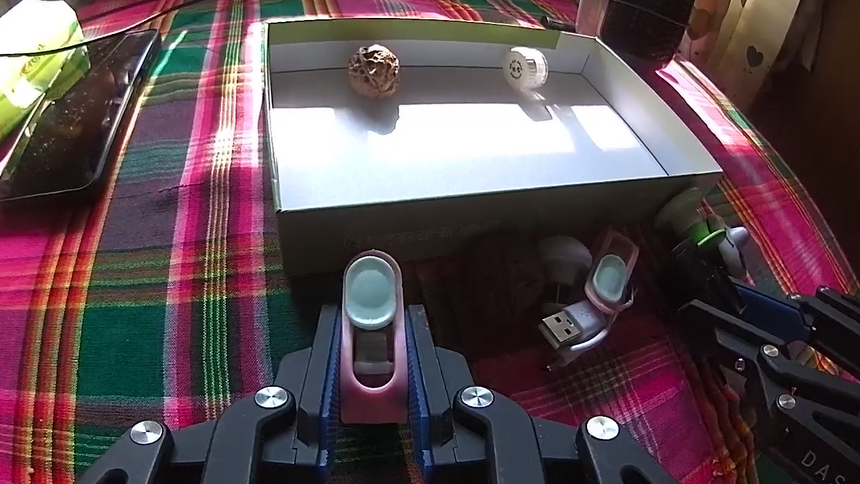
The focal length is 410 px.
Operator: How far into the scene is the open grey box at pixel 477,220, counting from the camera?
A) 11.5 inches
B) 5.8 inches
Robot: B) 5.8 inches
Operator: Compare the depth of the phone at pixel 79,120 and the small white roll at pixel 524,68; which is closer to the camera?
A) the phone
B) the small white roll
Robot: A) the phone
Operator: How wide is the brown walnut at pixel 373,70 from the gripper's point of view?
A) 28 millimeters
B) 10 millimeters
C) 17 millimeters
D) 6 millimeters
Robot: A) 28 millimeters
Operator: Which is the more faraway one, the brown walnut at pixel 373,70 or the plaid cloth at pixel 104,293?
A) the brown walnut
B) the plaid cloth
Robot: A) the brown walnut
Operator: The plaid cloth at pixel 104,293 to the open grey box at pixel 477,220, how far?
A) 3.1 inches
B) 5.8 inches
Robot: B) 5.8 inches
